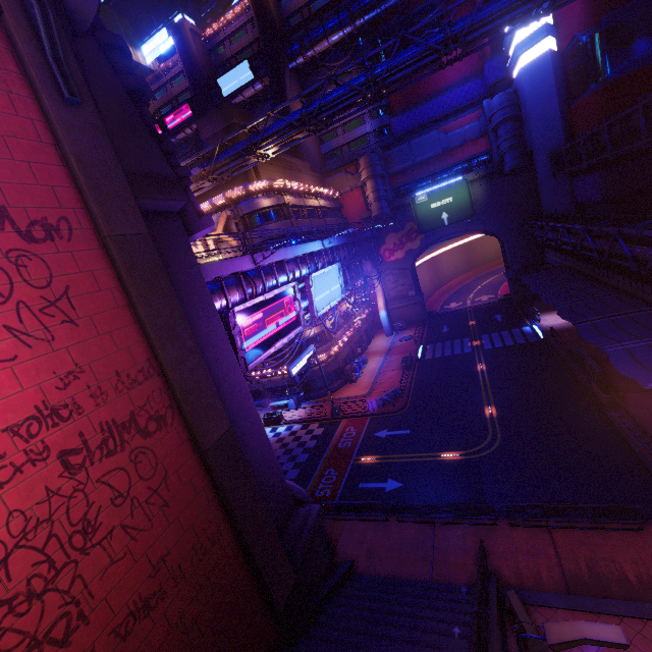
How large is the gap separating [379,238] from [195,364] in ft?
142

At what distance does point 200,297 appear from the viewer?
11961mm

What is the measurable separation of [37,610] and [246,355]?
1045cm

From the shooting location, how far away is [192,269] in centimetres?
1190

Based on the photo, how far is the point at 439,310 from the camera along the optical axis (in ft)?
182

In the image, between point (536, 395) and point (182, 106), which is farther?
point (182, 106)

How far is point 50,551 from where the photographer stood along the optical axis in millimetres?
6062

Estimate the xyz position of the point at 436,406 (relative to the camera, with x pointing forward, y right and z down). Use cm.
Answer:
(2731, 926, 679)

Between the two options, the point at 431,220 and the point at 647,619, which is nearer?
the point at 647,619

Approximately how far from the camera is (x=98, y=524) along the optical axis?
684 cm

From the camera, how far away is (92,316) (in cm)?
761

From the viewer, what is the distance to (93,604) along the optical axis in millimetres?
6473

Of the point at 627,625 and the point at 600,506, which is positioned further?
the point at 600,506

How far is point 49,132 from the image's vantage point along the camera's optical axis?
7.62 metres

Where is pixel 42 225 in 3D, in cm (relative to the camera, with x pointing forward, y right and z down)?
(708, -616, -218)

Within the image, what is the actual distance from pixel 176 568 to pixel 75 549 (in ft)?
8.81

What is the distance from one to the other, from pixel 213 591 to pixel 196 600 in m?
0.60

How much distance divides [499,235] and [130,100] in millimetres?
44765

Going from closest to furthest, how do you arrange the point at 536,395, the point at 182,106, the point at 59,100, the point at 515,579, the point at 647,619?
1. the point at 59,100
2. the point at 647,619
3. the point at 515,579
4. the point at 536,395
5. the point at 182,106

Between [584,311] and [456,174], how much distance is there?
31.5 meters

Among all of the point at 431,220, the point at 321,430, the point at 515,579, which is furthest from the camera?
the point at 431,220

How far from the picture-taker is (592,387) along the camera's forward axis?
903 inches

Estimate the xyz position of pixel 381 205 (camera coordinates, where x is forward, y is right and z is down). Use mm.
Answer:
(44312, 7547, -16409)
